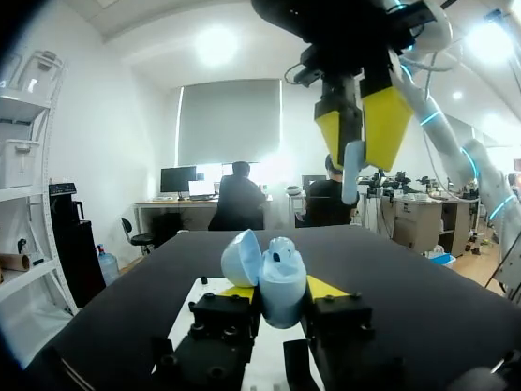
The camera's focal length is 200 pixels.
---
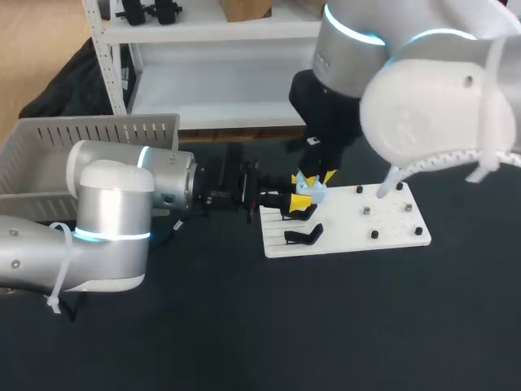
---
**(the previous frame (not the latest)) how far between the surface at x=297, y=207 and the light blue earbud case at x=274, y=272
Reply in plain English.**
approx 237 cm

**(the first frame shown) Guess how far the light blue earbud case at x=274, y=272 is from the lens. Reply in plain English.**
The camera is 10 cm from the light blue earbud case at x=274, y=272.

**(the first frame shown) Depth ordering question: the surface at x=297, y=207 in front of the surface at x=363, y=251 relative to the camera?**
No.

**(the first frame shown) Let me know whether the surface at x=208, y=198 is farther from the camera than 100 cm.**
Yes.

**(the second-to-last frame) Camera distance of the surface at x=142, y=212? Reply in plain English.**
The depth is 219 cm.

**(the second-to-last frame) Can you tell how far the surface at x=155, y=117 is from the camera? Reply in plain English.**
It's roughly 244 cm from the lens.

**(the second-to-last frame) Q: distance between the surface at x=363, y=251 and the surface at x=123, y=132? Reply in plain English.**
The distance is about 247 cm.

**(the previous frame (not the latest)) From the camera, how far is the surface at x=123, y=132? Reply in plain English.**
Roughly 180 cm from the viewpoint.

